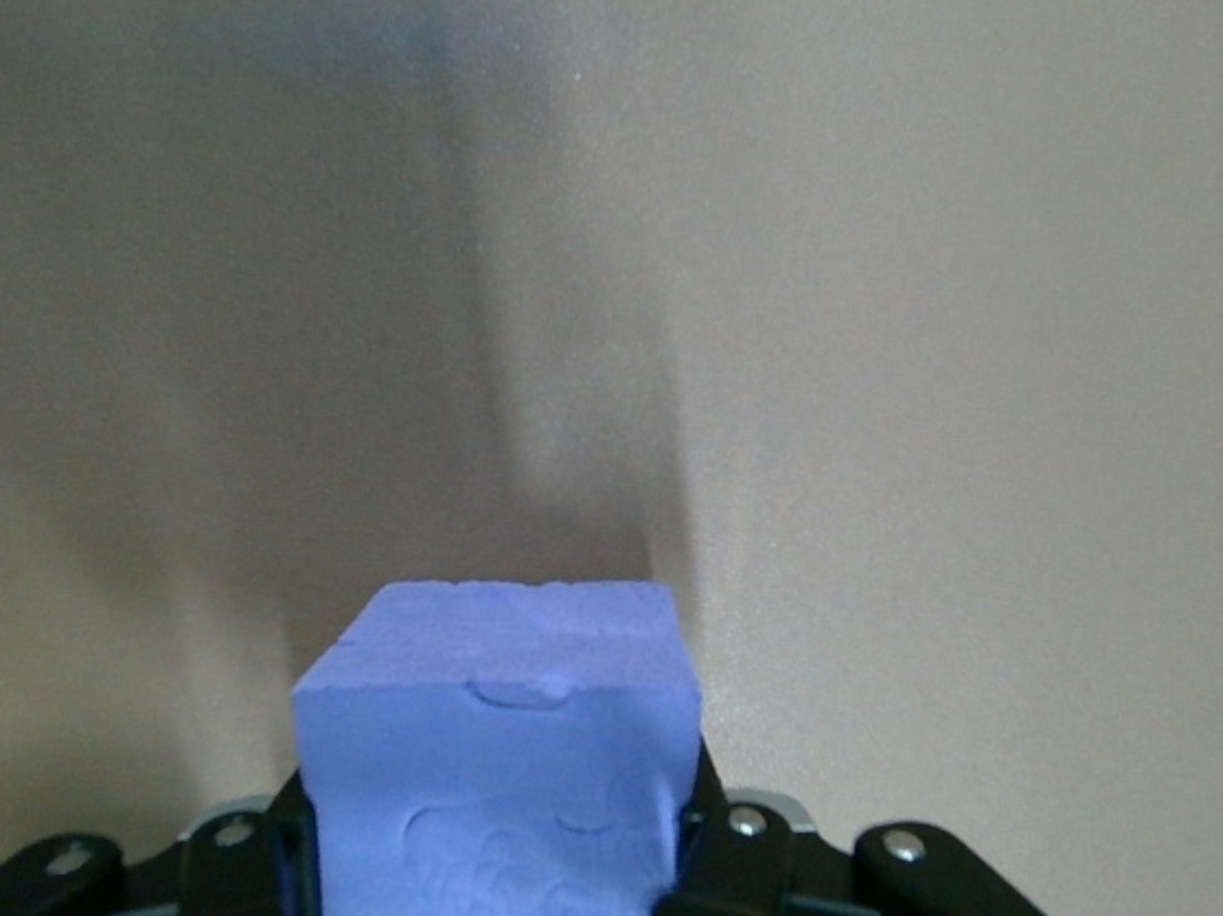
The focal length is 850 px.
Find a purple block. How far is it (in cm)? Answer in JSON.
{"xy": [500, 739], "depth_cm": 11.3}
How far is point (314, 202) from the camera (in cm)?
17.3
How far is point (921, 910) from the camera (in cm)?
9.5
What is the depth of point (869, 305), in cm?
18.3
